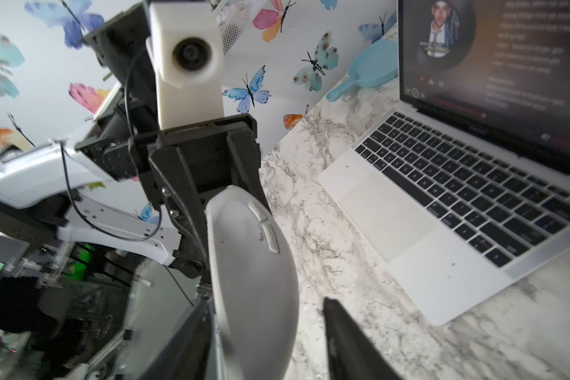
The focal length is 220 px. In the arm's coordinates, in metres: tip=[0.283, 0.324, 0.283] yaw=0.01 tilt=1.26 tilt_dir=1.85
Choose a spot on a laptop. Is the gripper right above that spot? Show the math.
Laptop: pixel (453, 200)
Spot straight below the gripper: (263, 315)
Gap right in the image ≈ 0.119 m
Gap up in the image ≈ 0.162 m
Image right, in the arm's axes = (cos(yaw), sin(yaw)) = (cos(0.01), sin(0.01)) = (1.000, 0.010)
Image up, in the arm's axes = (-sin(yaw), cos(yaw)) = (-0.010, 1.000)
Move = gap right × image right + gap up × image up = 0.119 × (1.000, 0.010) + 0.162 × (-0.010, 1.000) = (0.117, 0.163) m
New position = tip + move = (0.283, 0.324) + (0.117, 0.163) = (0.400, 0.487) m
Distance to move = √(0.117² + 0.163²) = 0.201 m
Lined up (within 0.02 m)? 0.201 ≥ 0.02, so no
